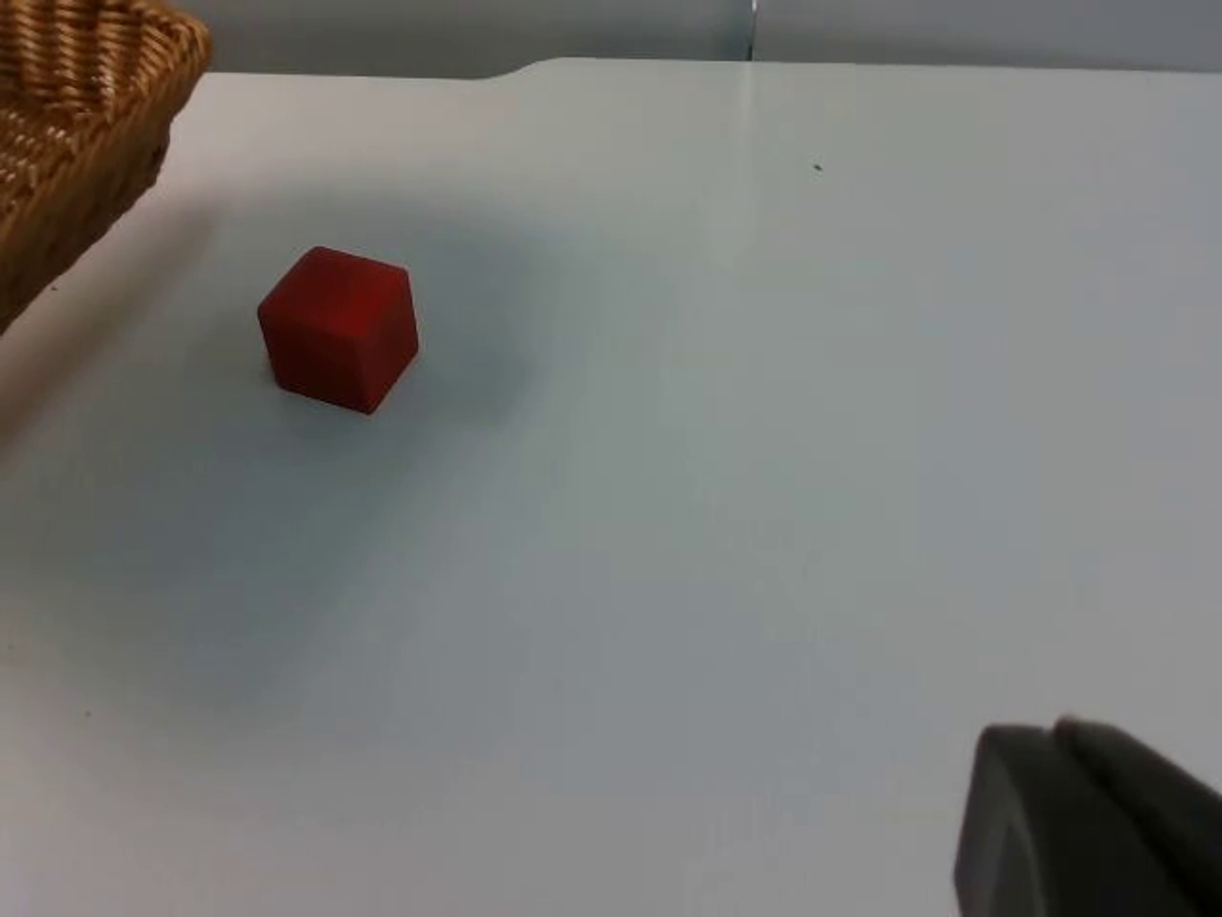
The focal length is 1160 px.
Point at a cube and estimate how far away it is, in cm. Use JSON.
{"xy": [337, 319], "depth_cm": 49.6}
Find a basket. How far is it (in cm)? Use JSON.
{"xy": [100, 75], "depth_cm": 52.6}
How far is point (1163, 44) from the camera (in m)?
0.760
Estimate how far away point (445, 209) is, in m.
0.638
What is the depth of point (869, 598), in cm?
46.5
